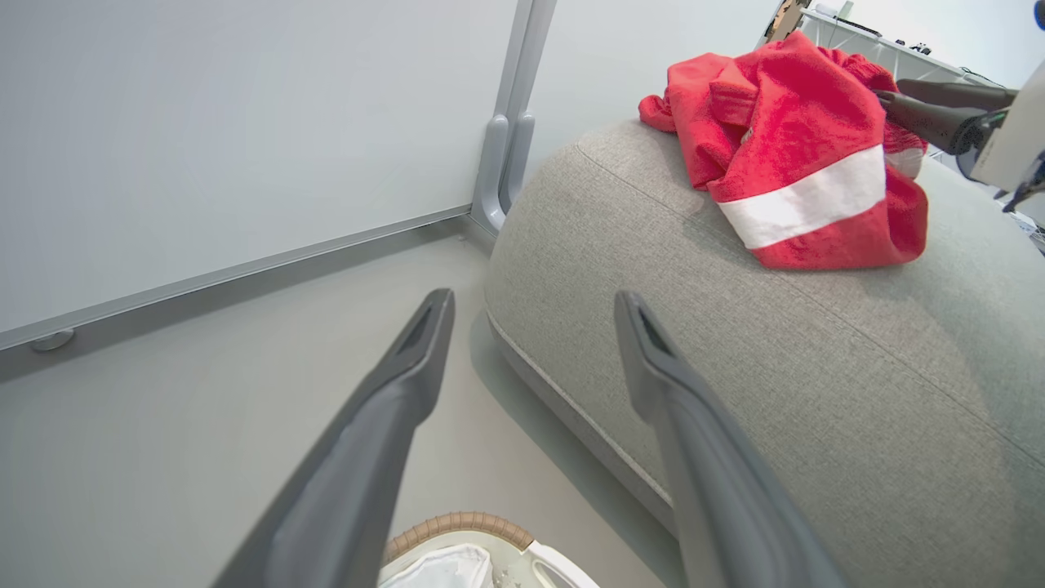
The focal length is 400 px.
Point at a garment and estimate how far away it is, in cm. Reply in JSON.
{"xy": [803, 164], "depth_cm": 26.1}
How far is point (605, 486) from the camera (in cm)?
46.4
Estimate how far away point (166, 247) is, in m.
0.396
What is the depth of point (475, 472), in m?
0.438
